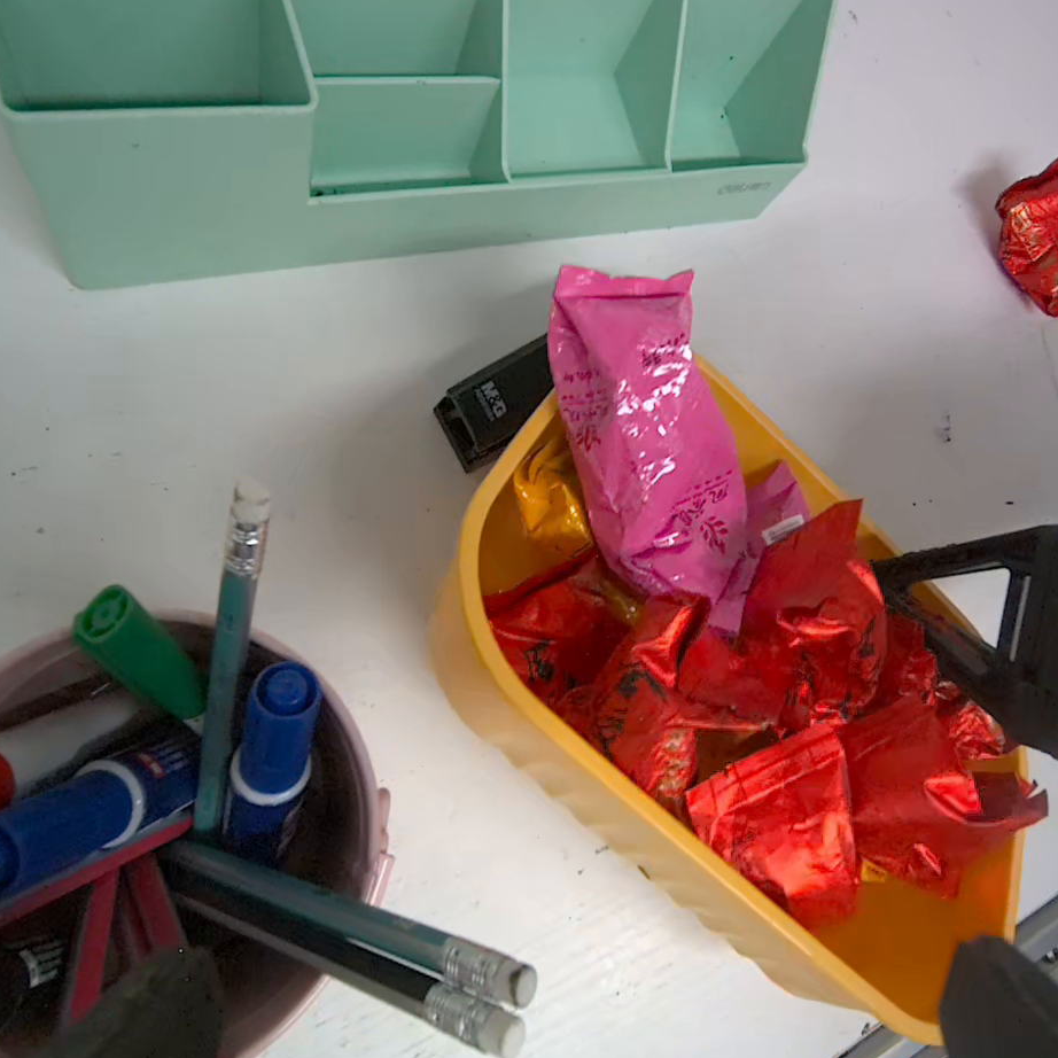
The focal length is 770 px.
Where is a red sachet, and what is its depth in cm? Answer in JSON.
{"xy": [772, 810], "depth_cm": 25.3}
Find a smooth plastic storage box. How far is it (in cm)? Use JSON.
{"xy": [925, 925], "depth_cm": 27.4}
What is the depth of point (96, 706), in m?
0.190
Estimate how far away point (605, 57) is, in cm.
35.4
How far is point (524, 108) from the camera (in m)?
0.346
